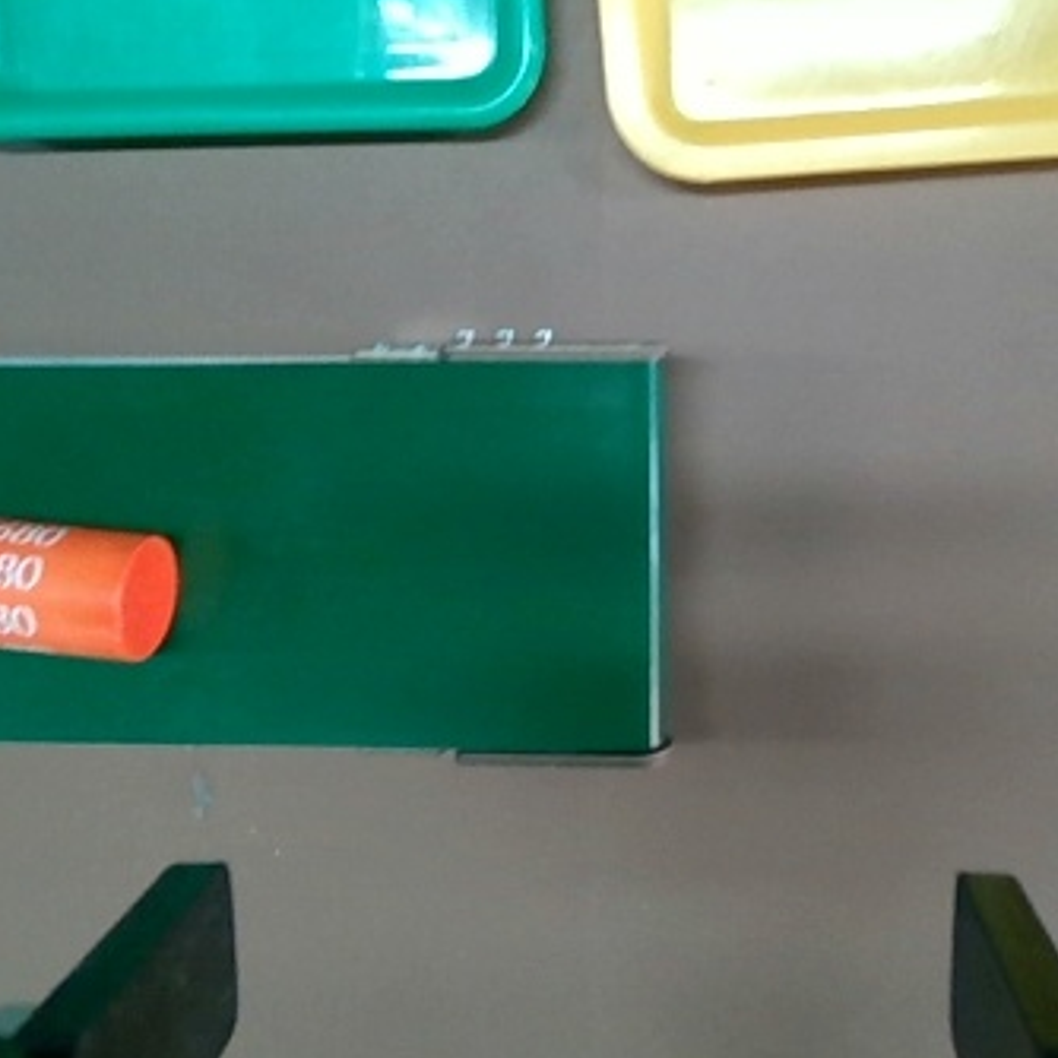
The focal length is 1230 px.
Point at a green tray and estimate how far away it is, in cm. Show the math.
Position in the image: (413, 540)
Edge pixels: (163, 362), (163, 742)
Size in the image = 742 - 362 = 380 px
Physical size ≈ 14.7 cm
Depth = focal length * physical size / size in the image = 1230 * 14.7 / 380 = 47.6 cm
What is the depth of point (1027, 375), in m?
0.50
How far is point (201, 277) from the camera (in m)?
0.51
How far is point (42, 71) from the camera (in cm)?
49.9
